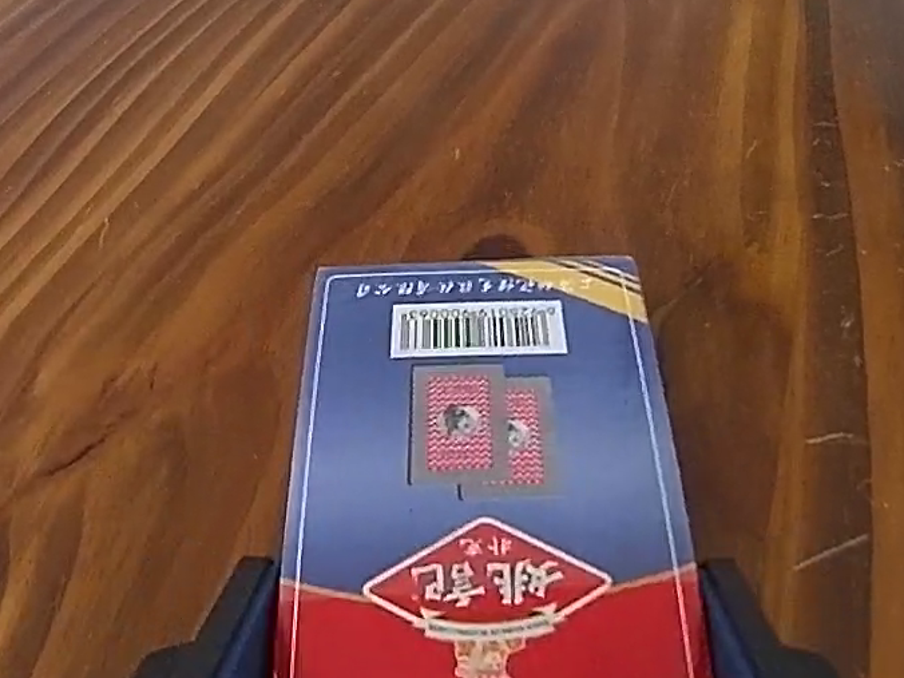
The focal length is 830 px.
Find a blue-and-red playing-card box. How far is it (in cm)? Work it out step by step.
Location: (486, 508)
Edges: (282, 540), (687, 526)
Size in pixels = √((687 - 282)² + (540 - 526)²) = 405 px
True size ≈ 5.5 cm
Distance = focal length · true size / size in pixels = 830 · 5.5 / 405 = 11.3 cm
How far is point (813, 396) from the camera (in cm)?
14.2
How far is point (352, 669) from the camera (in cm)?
9.7
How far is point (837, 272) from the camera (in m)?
0.162
